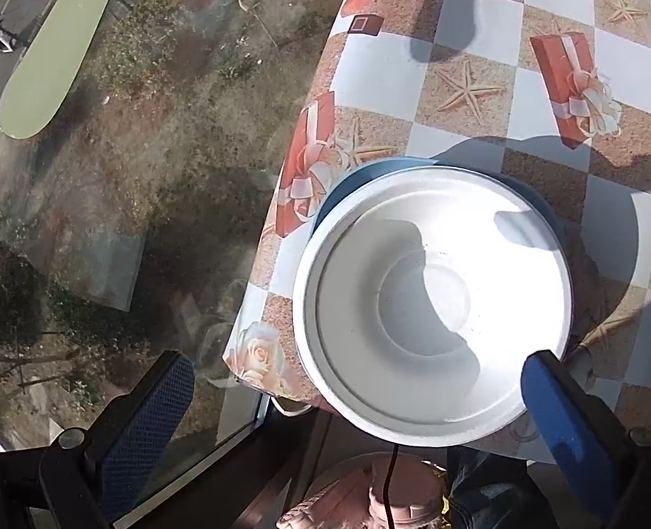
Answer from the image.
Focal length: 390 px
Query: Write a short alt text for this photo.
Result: Gripper above a white bowl on a patterned tablecloth
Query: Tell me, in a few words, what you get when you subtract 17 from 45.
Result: It's 28
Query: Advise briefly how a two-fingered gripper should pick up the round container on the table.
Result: Pinch its rim and keep it level
Query: Camera distance of the checked table @ column 556, row 89 in inches?
Result: 8.6 inches
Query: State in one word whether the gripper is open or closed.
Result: Open
